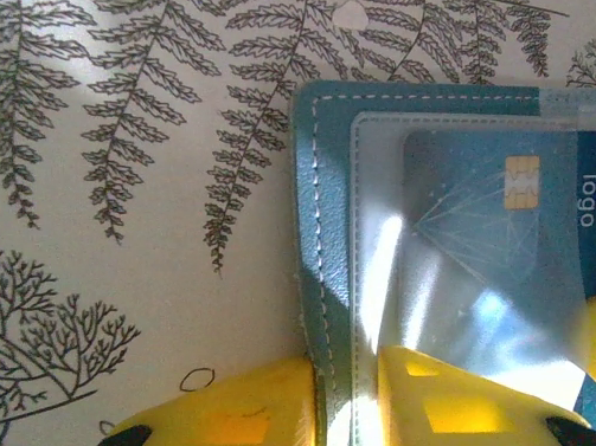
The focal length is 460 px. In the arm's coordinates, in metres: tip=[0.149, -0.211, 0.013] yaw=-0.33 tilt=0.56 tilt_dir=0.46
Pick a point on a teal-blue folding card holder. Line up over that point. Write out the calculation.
Teal-blue folding card holder: pixel (318, 273)
Going straight down, the gripper lands at: (348, 371)
Gap right in the picture ≈ -0.007 m
Gap up in the picture ≈ 0.022 m
Picture right, in the arm's axes = (cos(yaw), sin(yaw)) = (cos(-0.33), sin(-0.33)) = (0.946, -0.324)
Picture up, in the arm's axes = (-sin(yaw), cos(yaw)) = (0.324, 0.946)
Move = gap right * picture right + gap up * picture up = -0.007 * (0.946, -0.324) + 0.022 * (0.324, 0.946) = (0.001, 0.023) m
Goal = tip + move = (0.149, -0.211) + (0.001, 0.023) = (0.150, -0.188) m
Distance to move = sqrt(0.001^2 + 0.023^2) = 0.023 m
Lined up already (within 0.02 m)? 0.023 >= 0.02, so no
